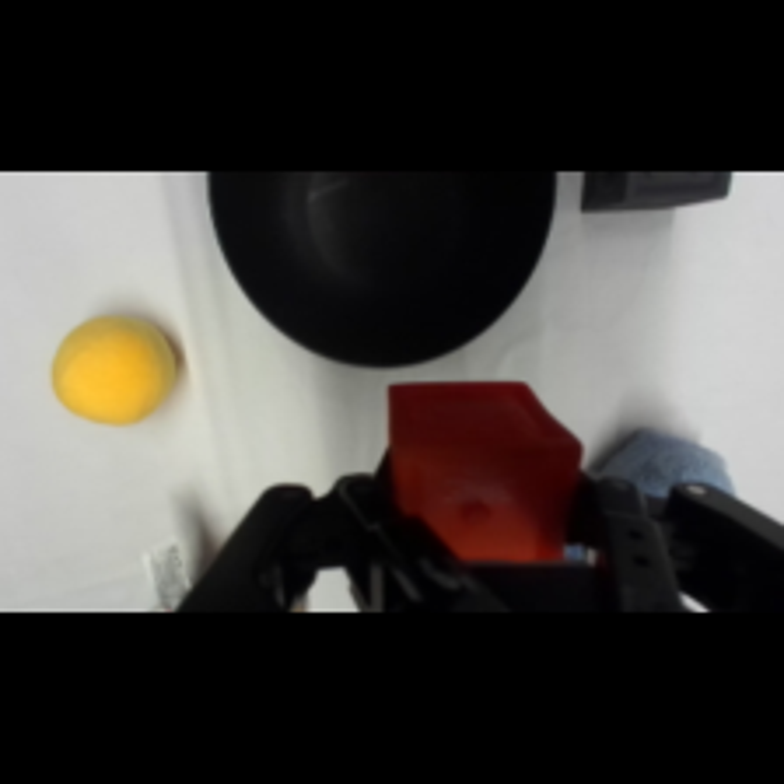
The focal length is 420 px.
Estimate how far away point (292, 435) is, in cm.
32.1
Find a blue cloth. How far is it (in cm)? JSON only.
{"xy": [652, 460], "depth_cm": 28.2}
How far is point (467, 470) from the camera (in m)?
0.116
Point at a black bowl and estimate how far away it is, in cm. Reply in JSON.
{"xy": [358, 267], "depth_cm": 28.5}
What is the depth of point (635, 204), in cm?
23.6
